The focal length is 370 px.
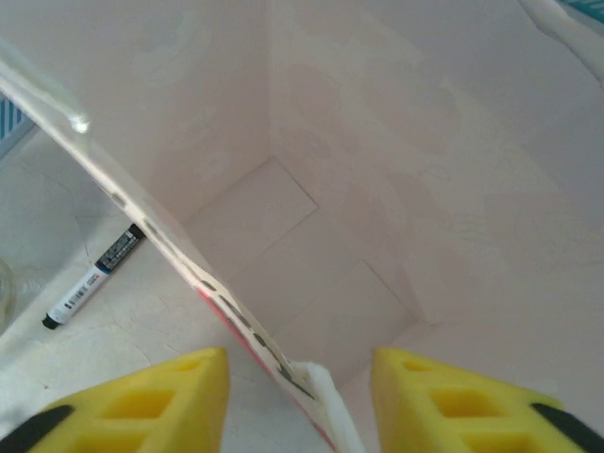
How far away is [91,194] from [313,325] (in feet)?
0.798

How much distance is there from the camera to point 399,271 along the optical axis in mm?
301

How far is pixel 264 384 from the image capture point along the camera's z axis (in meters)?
0.317

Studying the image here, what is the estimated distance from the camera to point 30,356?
0.316 meters

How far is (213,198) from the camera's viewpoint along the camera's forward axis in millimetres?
353

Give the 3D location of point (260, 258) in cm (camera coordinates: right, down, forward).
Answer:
(-3.3, 2.8, 34.2)

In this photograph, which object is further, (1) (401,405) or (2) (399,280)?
(2) (399,280)

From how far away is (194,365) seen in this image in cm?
8.0

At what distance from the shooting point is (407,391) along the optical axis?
0.222 ft

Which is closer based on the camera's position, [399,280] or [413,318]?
[399,280]

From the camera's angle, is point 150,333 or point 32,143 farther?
point 32,143

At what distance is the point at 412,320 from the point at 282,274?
12.4cm

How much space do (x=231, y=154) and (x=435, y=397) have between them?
26.9cm

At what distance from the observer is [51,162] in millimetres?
359

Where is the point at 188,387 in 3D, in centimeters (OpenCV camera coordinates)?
(-2.0, 3.0, 7.0)

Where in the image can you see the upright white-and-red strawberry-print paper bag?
[377, 189]

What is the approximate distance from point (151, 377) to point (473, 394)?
0.204 feet

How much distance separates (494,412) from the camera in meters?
0.064
